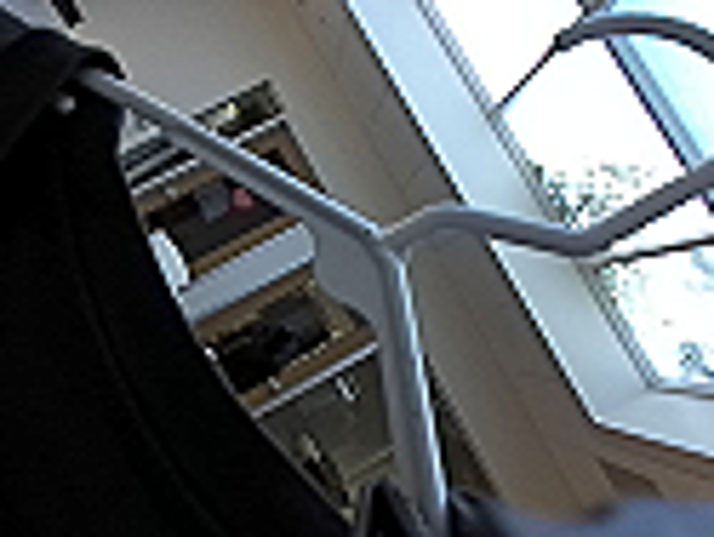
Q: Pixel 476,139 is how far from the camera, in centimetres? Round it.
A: 374 cm from the camera.
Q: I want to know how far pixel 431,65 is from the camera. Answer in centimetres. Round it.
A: Somewhere near 373 cm.
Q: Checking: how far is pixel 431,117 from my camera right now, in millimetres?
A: It's 3694 mm away.
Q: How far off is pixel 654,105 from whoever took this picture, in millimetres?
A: Close to 2575 mm.
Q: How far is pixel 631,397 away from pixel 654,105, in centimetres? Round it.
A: It's about 214 cm.
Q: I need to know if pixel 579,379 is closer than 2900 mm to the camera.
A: no
